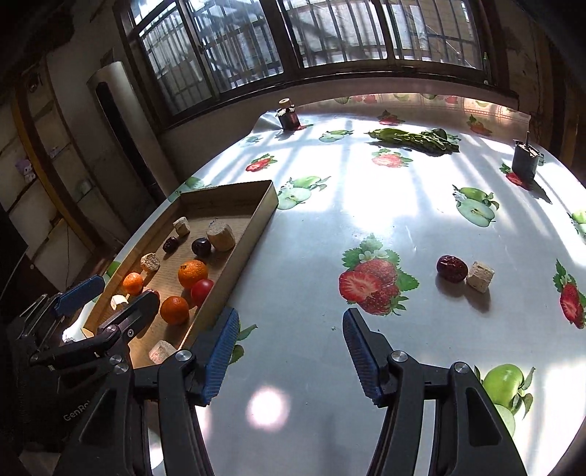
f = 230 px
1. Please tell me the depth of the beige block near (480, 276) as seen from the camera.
14.2 centimetres
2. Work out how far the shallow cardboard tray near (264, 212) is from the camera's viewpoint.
28.2 centimetres
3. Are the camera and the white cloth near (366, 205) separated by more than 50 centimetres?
Nope
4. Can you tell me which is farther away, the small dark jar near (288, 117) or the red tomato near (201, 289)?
The small dark jar
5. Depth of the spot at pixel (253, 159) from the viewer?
49.2 centimetres
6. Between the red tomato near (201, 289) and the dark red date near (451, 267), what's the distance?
23.5 centimetres
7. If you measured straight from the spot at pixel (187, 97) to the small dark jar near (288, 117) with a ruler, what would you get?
158.6 centimetres
